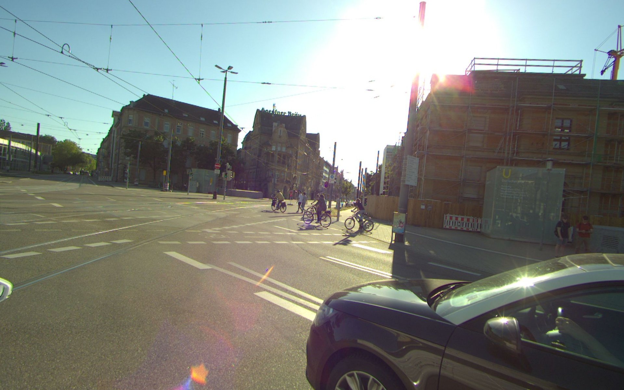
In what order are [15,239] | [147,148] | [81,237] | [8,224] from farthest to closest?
1. [147,148]
2. [8,224]
3. [81,237]
4. [15,239]

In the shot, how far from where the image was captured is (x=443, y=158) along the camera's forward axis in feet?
91.1

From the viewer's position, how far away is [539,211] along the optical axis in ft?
60.0

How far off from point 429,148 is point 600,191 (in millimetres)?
12613

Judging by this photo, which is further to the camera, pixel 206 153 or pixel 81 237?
pixel 206 153

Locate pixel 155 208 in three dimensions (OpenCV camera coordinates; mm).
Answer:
(-8575, 254, 17426)

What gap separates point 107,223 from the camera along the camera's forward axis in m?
9.98

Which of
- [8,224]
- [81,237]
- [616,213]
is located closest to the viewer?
[81,237]

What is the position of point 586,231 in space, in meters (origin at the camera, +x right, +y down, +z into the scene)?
(10.56, 1.04, 12.41)

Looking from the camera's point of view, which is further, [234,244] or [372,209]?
[372,209]

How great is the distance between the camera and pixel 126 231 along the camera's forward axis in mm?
8813

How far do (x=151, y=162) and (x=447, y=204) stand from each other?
6493cm

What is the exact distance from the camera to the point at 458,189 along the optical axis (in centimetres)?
2755

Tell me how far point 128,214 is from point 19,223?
4.85m

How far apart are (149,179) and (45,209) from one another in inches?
2492

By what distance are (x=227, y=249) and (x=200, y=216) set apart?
7901mm

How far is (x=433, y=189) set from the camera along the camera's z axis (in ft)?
91.5

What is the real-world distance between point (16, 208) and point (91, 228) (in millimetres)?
5490

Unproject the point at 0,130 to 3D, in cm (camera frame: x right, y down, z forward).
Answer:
(-4222, -947, 4326)

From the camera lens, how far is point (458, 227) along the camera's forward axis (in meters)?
23.4

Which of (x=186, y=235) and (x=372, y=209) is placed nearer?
(x=186, y=235)

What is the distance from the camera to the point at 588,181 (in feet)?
82.7

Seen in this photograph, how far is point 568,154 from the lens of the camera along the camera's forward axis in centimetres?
2525
